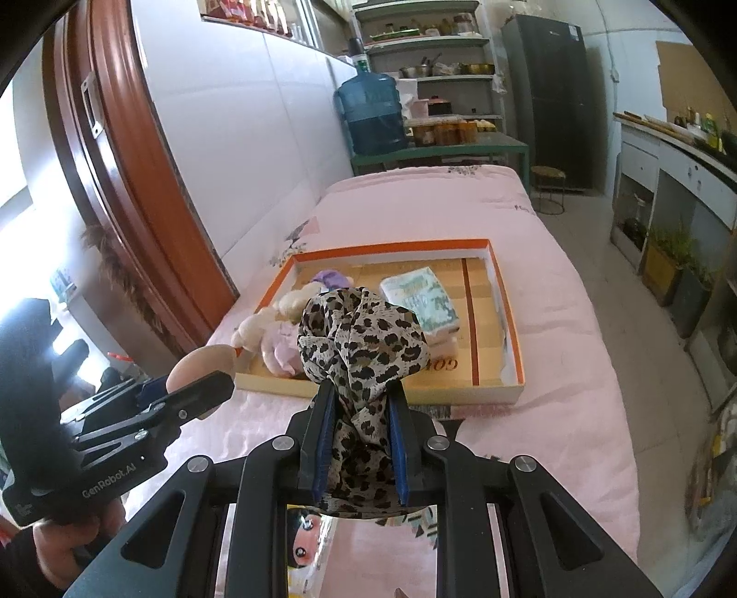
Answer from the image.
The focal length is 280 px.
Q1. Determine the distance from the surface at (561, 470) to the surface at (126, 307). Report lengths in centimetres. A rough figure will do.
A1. About 72 centimetres.

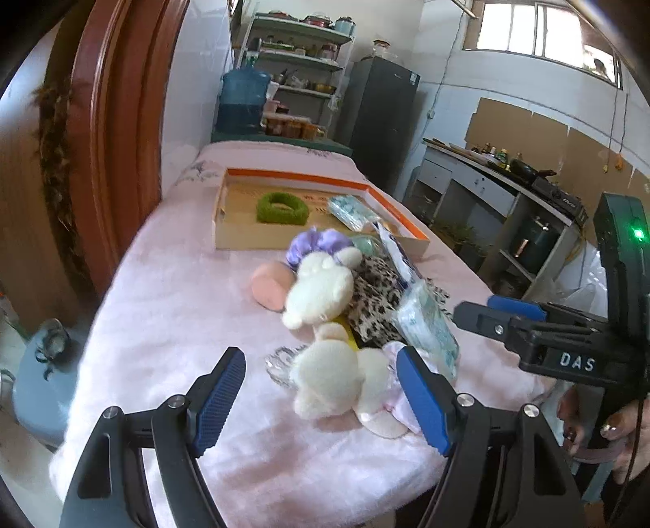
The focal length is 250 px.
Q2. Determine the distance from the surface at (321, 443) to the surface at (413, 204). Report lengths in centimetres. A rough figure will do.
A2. About 194 centimetres.

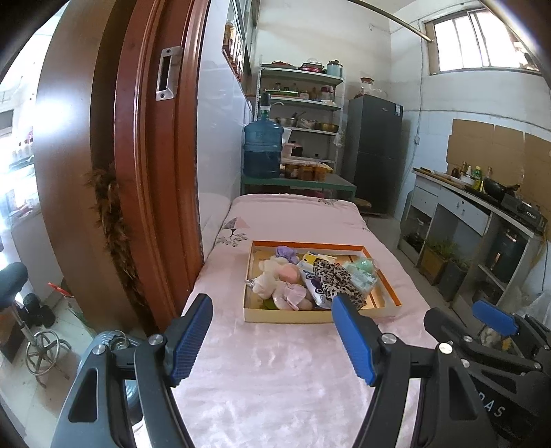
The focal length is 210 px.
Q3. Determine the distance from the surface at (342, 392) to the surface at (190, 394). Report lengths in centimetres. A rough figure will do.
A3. About 20 centimetres.

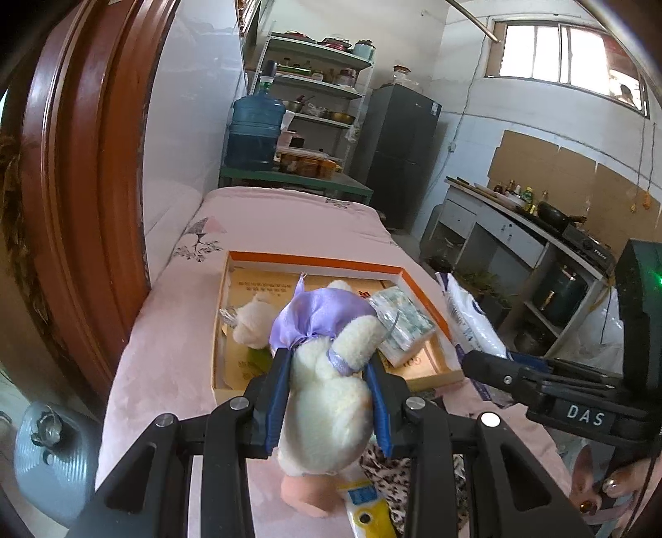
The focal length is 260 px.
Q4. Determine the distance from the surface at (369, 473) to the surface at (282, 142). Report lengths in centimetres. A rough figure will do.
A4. About 174 centimetres.

